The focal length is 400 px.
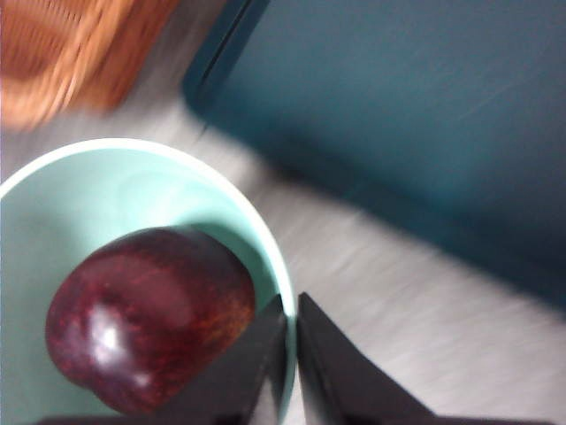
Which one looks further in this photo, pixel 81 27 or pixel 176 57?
pixel 176 57

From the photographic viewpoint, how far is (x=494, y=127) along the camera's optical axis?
201 mm

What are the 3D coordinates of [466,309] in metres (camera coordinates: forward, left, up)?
(0.191, -0.084, -0.047)

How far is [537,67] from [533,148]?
0.043 m

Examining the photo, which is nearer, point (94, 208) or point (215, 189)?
point (215, 189)

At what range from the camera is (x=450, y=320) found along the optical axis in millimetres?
192

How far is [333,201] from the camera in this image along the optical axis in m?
0.215

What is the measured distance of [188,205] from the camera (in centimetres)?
14.8

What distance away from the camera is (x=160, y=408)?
0.070 m

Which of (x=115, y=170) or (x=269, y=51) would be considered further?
(x=269, y=51)

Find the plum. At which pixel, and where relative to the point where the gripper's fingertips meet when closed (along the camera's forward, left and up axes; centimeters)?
(151,319), offset (-1.3, 3.9, 0.0)

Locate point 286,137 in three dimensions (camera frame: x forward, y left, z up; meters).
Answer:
(0.227, 0.002, 0.042)

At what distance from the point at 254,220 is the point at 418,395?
13.8 centimetres

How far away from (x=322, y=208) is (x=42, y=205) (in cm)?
13.0

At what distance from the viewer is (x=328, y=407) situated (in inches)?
2.94

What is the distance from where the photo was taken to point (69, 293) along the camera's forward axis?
114mm

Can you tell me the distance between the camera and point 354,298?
0.205 metres

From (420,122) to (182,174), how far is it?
0.442ft
